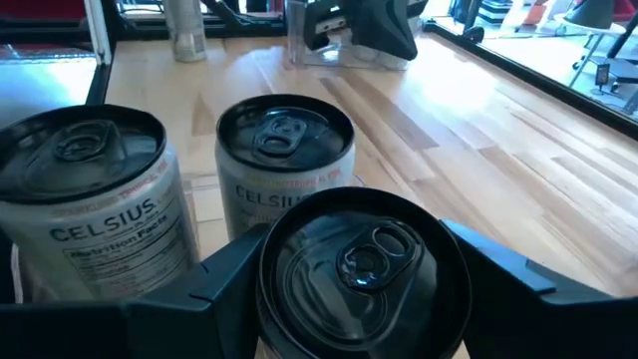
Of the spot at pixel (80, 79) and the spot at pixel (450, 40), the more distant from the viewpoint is the spot at pixel (450, 40).
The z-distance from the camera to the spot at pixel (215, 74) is 51.7 centimetres.
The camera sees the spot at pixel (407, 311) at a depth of 7.8 centimetres.
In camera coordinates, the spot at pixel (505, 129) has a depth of 47.5 centimetres.
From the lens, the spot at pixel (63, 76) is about 46.8 centimetres away.
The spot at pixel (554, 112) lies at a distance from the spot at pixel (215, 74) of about 56.1 centimetres.
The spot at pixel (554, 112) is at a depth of 53.5 centimetres.
